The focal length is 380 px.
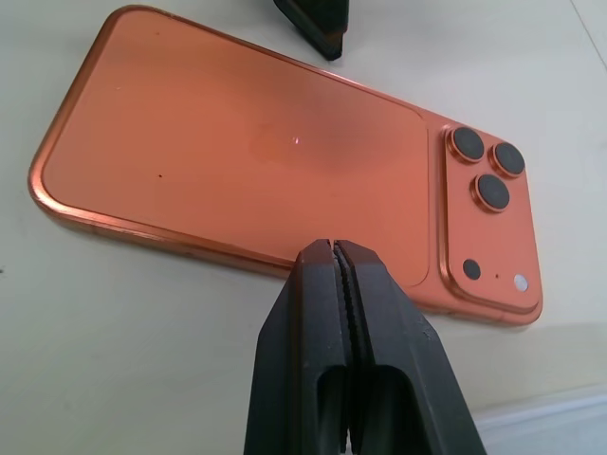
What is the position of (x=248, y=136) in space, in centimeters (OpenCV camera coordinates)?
(-1.5, -2.7, 11.2)

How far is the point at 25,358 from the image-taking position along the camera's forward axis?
3.51 inches

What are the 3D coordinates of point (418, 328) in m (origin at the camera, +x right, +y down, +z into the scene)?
(0.020, 0.017, 0.063)

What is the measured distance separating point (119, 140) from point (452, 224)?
0.350 feet

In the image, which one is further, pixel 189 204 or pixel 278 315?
pixel 189 204

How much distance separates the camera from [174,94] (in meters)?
0.110

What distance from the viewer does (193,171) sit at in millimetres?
103

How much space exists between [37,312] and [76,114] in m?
0.053

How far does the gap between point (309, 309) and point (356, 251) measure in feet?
0.072

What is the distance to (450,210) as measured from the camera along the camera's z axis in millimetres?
128

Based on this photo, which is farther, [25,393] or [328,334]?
[25,393]

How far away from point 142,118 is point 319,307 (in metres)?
0.075

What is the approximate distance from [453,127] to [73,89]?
0.426 feet

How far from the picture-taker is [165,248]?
0.101 m

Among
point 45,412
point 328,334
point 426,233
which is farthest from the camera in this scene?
point 426,233

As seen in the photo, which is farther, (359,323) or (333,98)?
(333,98)

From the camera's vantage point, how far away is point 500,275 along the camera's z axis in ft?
0.420

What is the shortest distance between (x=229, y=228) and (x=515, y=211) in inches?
4.32

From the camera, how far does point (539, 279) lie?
0.441 feet

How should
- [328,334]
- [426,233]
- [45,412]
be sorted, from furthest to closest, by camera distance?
[426,233] > [45,412] > [328,334]

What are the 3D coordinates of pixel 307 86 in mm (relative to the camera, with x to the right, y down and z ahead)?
(3, -49, 131)

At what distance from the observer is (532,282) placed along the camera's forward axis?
0.435 feet

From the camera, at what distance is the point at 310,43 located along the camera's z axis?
153 millimetres
